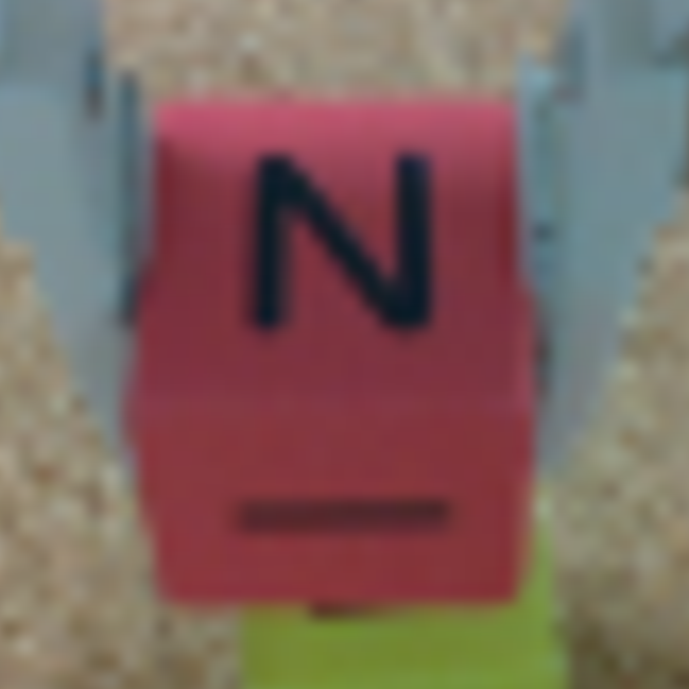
Q1. is the camera less than 10 inches away from the pink block located at (353, 353)
Answer yes or no.
A1. yes

Q2. depth from camera for the spot at pixel (335, 215)
A2. around 6.8 inches

Q3. If I'm looking through this camera, how far away is the spot at pixel (198, 215)?
A3. around 6.9 inches

Q4. how far away is the spot at pixel (249, 163) from the camera in this shot
A4. around 7.0 inches

